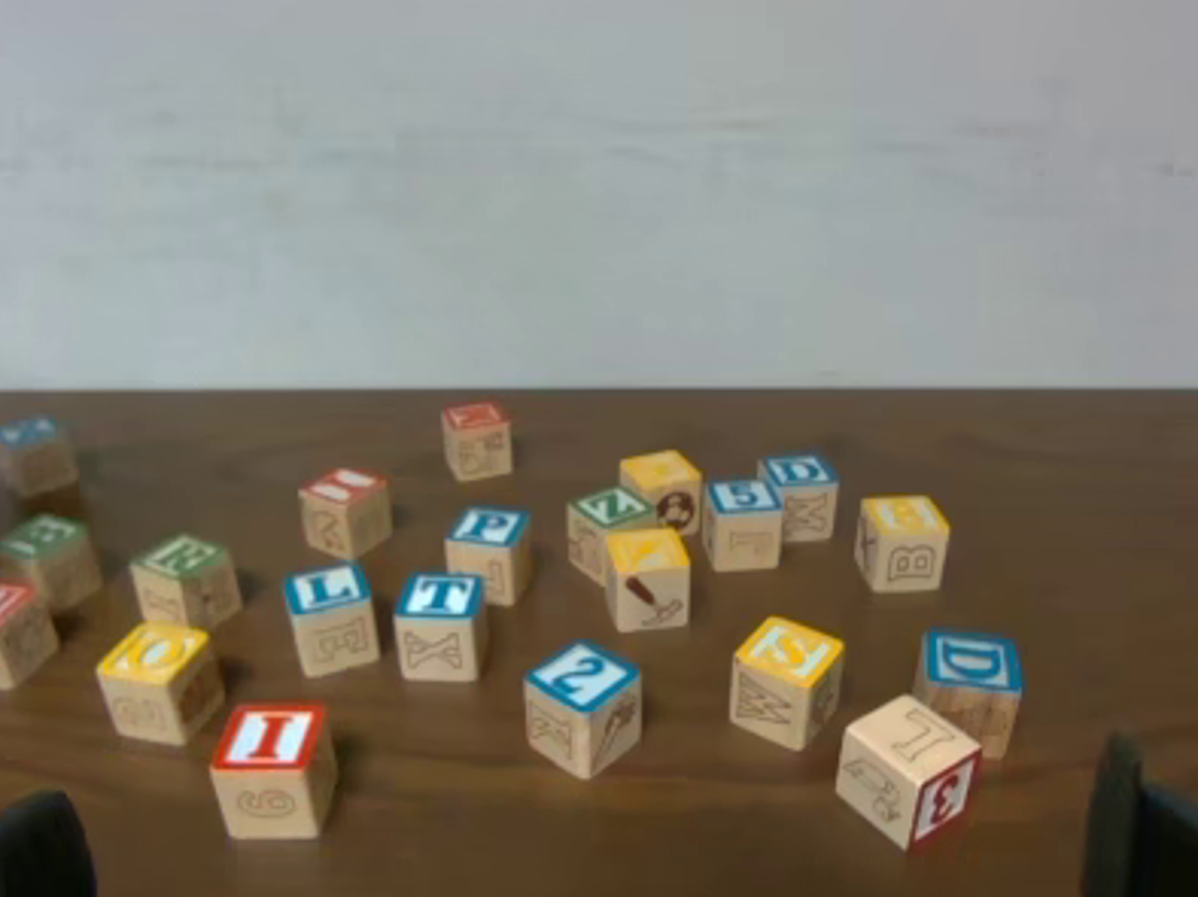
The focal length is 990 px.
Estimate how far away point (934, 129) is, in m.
0.542
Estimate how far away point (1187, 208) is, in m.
0.559
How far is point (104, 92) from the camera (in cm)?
54.9
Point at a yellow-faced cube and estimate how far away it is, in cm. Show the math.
Location: (789, 661)
Edges: (762, 737), (807, 628)
Size in the image = √((807 - 762)² + (737 - 628)²) = 118 px
Real size ≈ 4.2 cm
Depth = focal length × real size / size in the image = 990 × 4.2 / 118 = 35.2 cm
